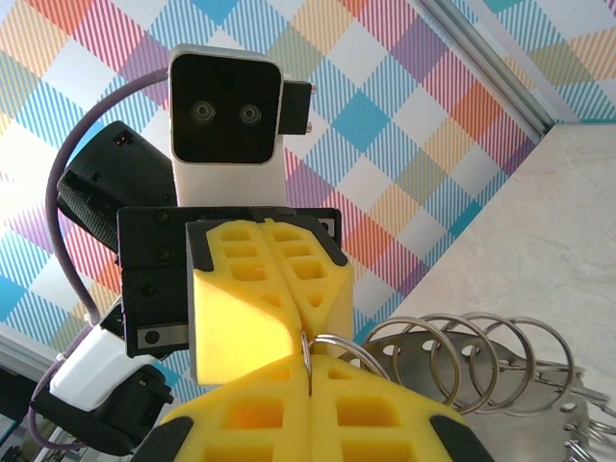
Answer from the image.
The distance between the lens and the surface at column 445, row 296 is 68.9 centimeters.
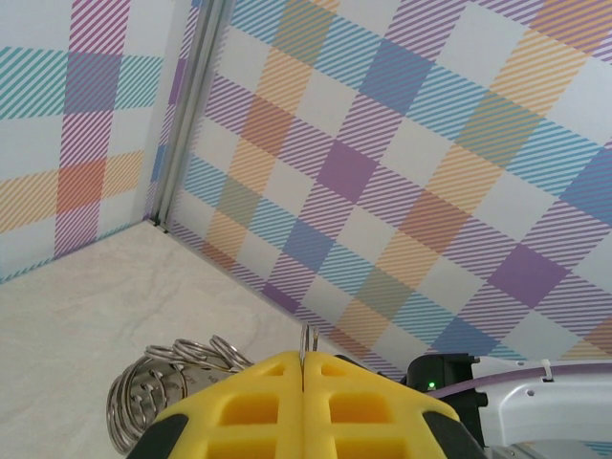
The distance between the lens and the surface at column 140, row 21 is 55.4 centimeters.
